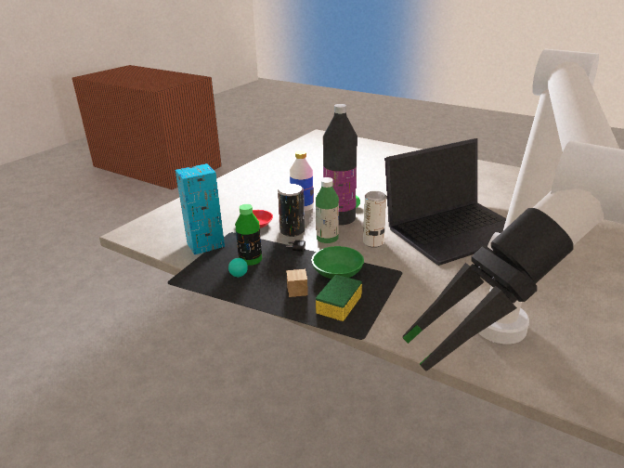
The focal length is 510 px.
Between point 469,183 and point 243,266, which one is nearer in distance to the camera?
point 243,266

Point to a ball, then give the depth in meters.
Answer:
(238, 267), 1.144 meters

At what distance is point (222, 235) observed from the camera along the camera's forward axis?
127.1 centimetres

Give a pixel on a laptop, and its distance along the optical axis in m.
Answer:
[439, 201], 1.392 m

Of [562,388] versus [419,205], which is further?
[419,205]

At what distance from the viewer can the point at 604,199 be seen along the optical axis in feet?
1.695

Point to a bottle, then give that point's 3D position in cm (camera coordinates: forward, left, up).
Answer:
[342, 162], at (129.0, -7.6, 18.1)

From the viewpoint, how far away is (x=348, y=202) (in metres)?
1.351

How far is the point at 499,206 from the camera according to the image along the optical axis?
4.776ft

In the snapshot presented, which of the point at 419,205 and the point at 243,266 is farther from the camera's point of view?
the point at 419,205

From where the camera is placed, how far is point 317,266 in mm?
1172

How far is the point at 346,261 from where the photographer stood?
1202 mm

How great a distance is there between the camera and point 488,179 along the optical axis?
162.4 cm

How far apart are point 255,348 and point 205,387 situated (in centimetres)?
27.6

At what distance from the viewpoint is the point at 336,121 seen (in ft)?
4.152

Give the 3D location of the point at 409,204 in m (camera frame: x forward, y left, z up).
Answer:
(1.348, -0.256, 0.077)

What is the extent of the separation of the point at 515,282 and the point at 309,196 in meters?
0.963

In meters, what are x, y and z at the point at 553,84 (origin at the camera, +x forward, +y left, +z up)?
(0.784, -0.374, 0.232)

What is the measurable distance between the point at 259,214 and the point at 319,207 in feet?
0.751

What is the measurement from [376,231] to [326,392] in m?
0.947
